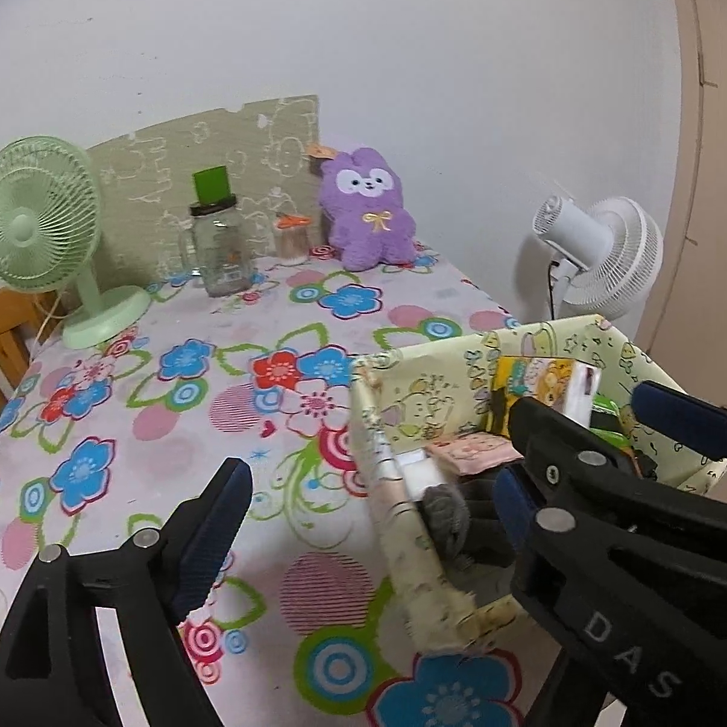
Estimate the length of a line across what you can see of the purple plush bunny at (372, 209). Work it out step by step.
True size ≈ 12.6 cm
Opposite edges: (325, 220), (404, 202)
Size in pixels = √((404 - 325)² + (220 - 202)²) = 81 px
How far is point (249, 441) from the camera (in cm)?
29.2
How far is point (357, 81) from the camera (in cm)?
49.7
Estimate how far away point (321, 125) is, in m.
0.530
